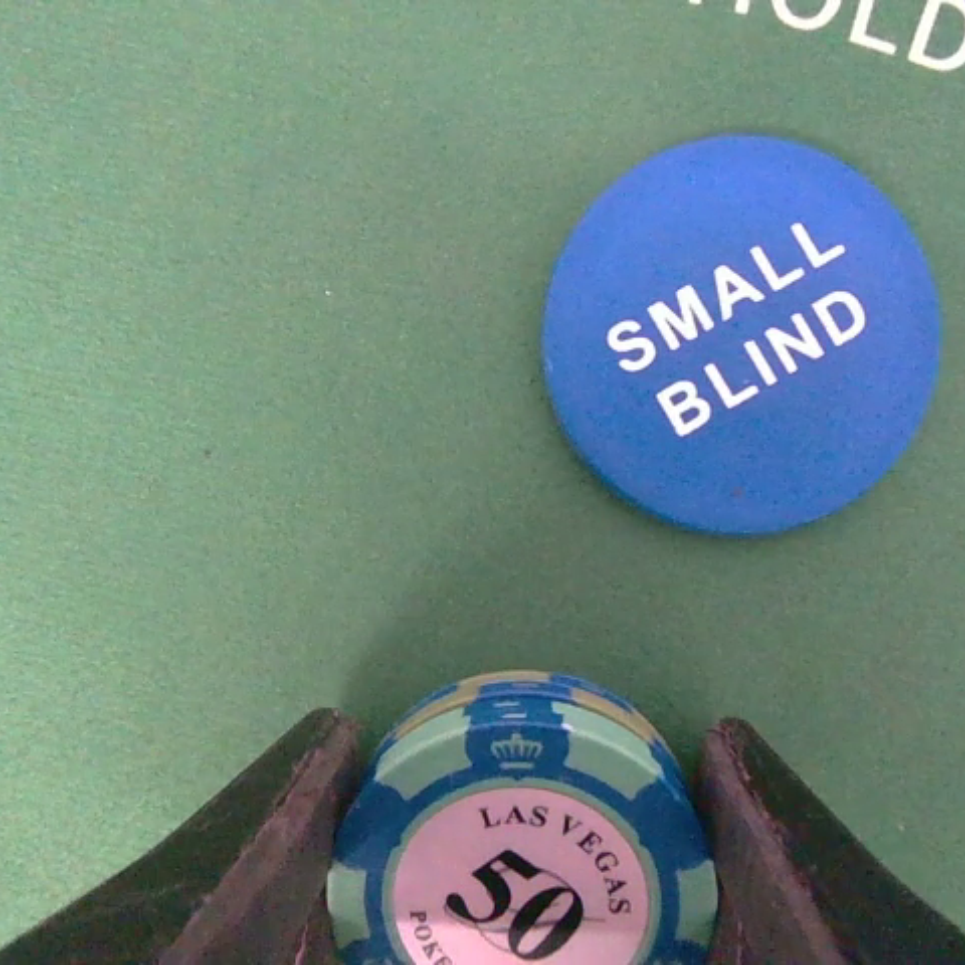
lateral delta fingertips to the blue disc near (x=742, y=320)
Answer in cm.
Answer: 2.5 centimetres to the right
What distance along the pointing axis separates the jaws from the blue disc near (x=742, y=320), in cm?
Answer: ~2.3 centimetres
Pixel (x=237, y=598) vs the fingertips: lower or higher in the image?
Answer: higher
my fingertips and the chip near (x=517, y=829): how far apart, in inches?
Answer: ~0.7 inches
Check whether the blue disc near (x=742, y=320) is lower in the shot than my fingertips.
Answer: no
